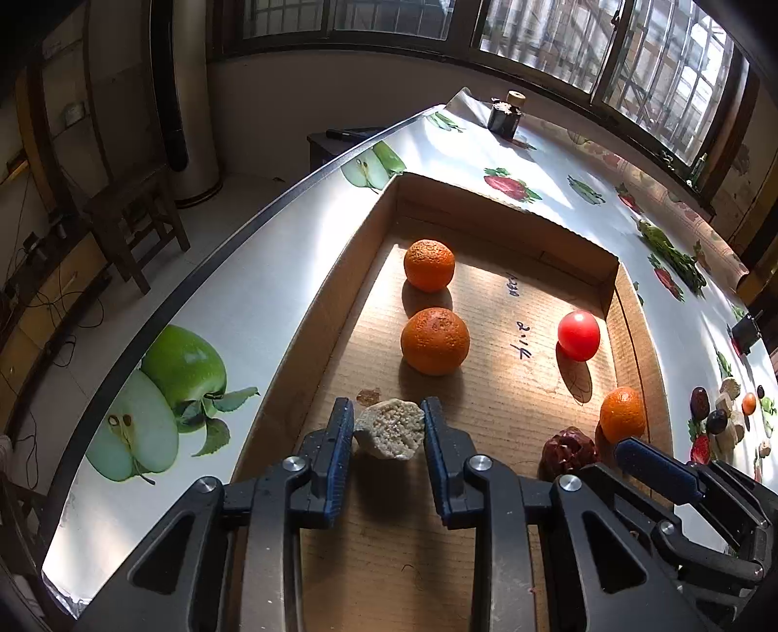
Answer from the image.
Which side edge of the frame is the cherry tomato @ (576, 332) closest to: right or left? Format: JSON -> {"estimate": "right"}
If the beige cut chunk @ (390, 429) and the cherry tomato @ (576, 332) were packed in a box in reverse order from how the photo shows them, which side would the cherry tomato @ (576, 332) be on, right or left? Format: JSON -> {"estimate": "left"}
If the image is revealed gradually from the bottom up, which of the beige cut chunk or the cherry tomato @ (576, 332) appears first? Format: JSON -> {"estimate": "the beige cut chunk"}
